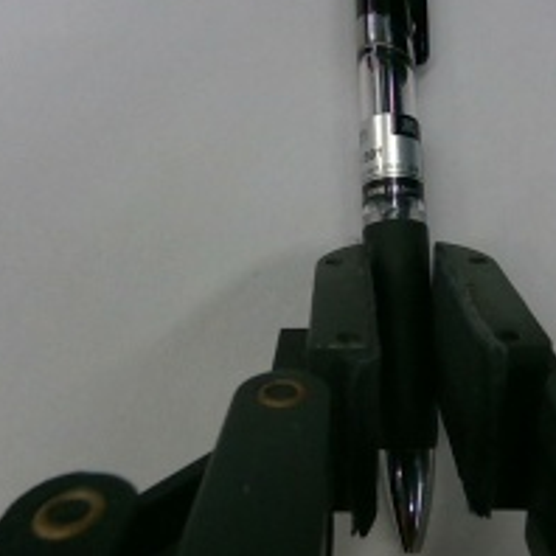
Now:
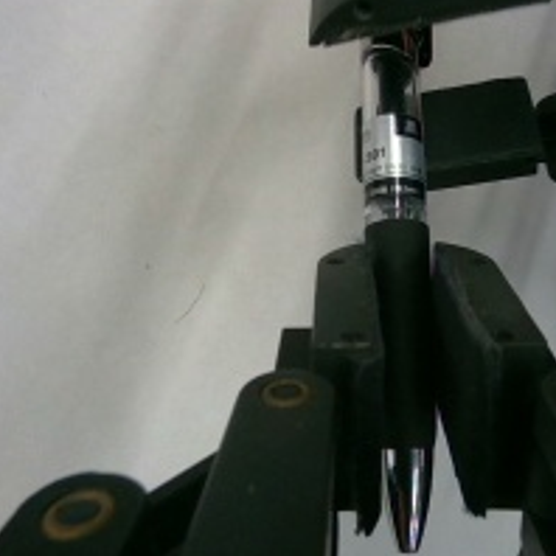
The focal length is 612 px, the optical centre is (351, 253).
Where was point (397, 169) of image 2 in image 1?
moved
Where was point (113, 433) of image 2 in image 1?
out of view
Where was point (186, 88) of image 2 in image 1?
out of view
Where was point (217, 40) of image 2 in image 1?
out of view
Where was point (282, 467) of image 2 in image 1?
on the gripper
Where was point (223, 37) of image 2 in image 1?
out of view
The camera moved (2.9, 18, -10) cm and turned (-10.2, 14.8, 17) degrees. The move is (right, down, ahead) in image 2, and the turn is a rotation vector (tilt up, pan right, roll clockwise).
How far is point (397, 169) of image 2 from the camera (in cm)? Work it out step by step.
Same point in image 1: it moved, so can't triangulate
Depth by eye ≈ 9.5 cm
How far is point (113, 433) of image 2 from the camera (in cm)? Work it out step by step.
Same point in image 1: out of view, so can't triangulate
Depth by eye ≈ 17.5 cm
